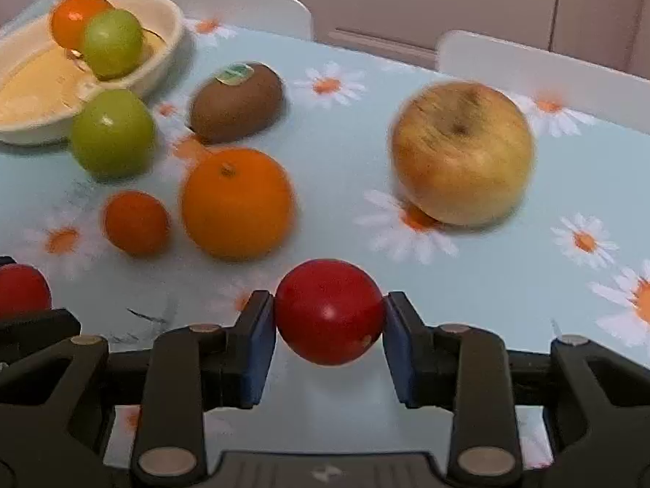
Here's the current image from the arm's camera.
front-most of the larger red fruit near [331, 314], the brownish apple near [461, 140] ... larger red fruit
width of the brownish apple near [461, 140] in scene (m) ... 0.07
